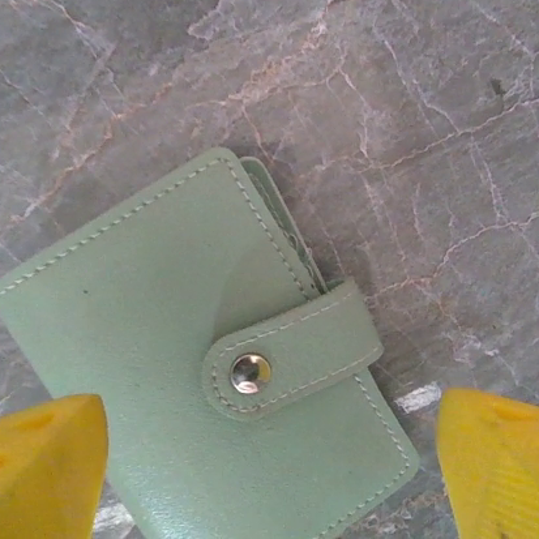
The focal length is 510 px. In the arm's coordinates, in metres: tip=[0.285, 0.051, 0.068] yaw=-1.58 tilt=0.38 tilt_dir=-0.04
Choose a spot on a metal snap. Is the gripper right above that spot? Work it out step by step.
Metal snap: pixel (249, 372)
Spot straight below the gripper: (267, 355)
Gap right in the picture ~ -0.005 m
Gap up in the picture ~ -0.004 m
Picture right, in the arm's axes = (cos(yaw), sin(yaw)) = (cos(-1.58), sin(-1.58)) = (-0.009, -1.000)
Picture up, in the arm's axes = (-sin(yaw), cos(yaw)) = (1.000, -0.009)
Move = gap right * picture right + gap up * picture up = -0.005 * (-0.009, -1.000) + (-0.004) * (1.000, -0.009) = (-0.004, 0.005) m
Goal = tip + move = (0.285, 0.051) + (-0.004, 0.005) = (0.281, 0.056) m
Distance to move = sqrt((-0.004)**2 + 0.005**2) = 0.006 m
Lined up (within 0.02 m)? 0.006 < 0.02, so yes
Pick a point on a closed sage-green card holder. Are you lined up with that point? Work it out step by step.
Closed sage-green card holder: pixel (184, 345)
Spot straight below the gripper: (267, 355)
Gap right in the picture ~ -0.021 m
Gap up in the picture ~ 0.002 m
Picture right, in the arm's axes = (cos(yaw), sin(yaw)) = (cos(-1.58), sin(-1.58)) = (-0.009, -1.000)
Picture up, in the arm's axes = (-sin(yaw), cos(yaw)) = (1.000, -0.009)
Move = gap right * picture right + gap up * picture up = -0.021 * (-0.009, -1.000) + 0.002 * (1.000, -0.009) = (0.002, 0.021) m
Goal = tip + move = (0.285, 0.051) + (0.002, 0.021) = (0.287, 0.072) m
Distance to move = sqrt(0.002**2 + 0.021**2) = 0.021 m
Lined up (within 0.02 m)? 0.021 >= 0.02, so no
